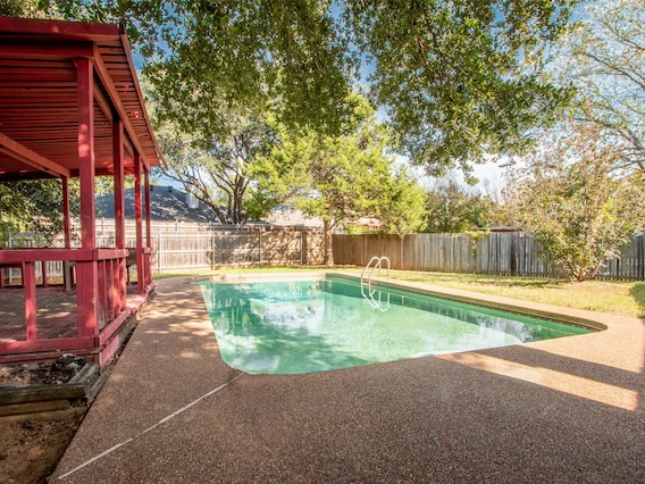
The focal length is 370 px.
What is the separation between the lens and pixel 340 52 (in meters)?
5.47

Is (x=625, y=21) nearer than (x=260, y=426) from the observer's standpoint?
No

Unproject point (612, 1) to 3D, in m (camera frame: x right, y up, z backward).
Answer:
(8.63, 7.15, -11.24)

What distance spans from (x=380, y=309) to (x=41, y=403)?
20.6 feet

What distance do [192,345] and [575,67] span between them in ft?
45.6

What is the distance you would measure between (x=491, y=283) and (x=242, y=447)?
9.28 metres

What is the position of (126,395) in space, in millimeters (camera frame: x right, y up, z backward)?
(-1359, -1067, -2577)

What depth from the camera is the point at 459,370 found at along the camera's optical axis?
10.4 ft

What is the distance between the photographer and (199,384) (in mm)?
2799

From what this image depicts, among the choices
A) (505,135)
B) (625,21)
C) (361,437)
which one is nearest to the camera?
(361,437)

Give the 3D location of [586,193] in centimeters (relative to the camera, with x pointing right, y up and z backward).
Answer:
(574, 105, -821)

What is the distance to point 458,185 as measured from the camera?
2091 cm

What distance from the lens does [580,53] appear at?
451 inches

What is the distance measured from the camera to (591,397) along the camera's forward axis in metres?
2.62

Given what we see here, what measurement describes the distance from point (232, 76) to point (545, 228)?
7.51 metres

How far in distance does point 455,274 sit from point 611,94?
7.17m

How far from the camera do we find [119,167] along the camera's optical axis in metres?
4.52

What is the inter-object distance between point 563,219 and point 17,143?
34.0 ft

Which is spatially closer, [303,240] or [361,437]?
[361,437]

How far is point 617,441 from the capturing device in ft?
6.64

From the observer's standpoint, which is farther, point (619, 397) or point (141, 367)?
point (141, 367)

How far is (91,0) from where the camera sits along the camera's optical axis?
414 cm

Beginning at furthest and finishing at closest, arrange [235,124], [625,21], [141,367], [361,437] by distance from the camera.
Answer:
[235,124], [625,21], [141,367], [361,437]
